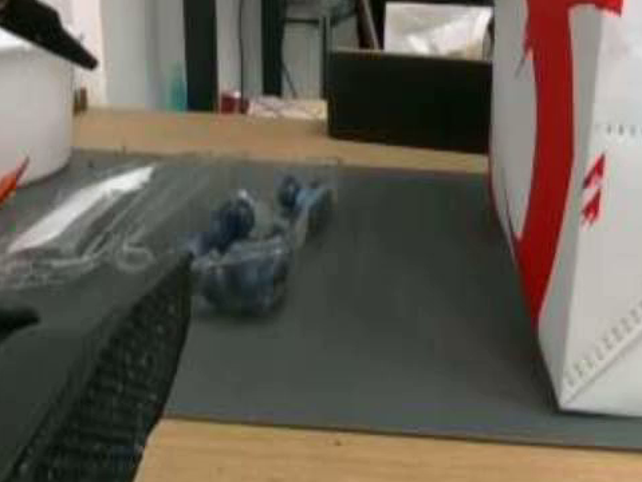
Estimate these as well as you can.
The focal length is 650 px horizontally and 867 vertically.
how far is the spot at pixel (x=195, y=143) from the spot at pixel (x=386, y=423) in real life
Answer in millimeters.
505
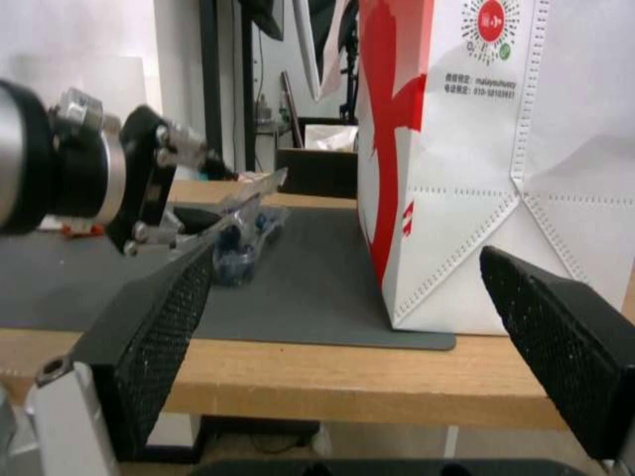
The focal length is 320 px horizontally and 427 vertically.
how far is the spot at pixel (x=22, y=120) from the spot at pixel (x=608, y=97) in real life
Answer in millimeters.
409
